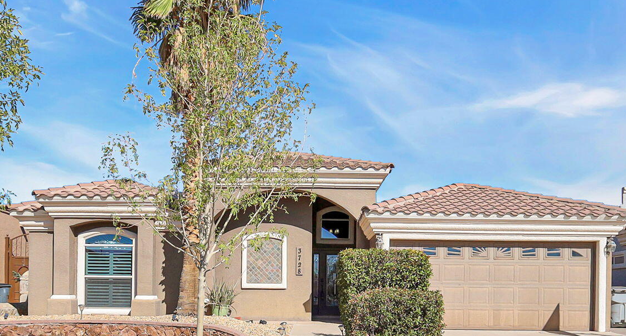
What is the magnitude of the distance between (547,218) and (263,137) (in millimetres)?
10471

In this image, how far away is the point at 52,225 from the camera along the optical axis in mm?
15392

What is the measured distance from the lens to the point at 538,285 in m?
14.4

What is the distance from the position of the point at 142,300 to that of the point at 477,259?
8609mm

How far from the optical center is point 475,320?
14.1m

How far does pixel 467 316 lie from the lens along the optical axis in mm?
14134

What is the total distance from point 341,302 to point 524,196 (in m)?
8.60

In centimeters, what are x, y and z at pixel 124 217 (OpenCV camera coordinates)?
(-510, 135, 1517)

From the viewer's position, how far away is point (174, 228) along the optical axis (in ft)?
19.2

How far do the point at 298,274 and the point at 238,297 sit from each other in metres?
1.74

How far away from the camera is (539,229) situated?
1438 centimetres

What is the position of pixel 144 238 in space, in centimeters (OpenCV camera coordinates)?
(-439, 186, 1462)

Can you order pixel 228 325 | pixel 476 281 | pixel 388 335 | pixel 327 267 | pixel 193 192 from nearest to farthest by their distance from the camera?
1. pixel 193 192
2. pixel 388 335
3. pixel 228 325
4. pixel 476 281
5. pixel 327 267

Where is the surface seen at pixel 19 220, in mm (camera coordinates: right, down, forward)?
(-8189, 1489, 15596)

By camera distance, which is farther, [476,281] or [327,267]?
[327,267]

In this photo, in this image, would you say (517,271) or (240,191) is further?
(517,271)

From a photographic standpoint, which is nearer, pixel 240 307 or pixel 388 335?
pixel 388 335

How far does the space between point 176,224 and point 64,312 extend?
1027 cm

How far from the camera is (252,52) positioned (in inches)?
239

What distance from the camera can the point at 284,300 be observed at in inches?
604

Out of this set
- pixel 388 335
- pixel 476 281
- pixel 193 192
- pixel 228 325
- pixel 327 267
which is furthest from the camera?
pixel 327 267

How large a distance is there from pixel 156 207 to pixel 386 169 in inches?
390

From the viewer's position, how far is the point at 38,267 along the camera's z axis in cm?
1516
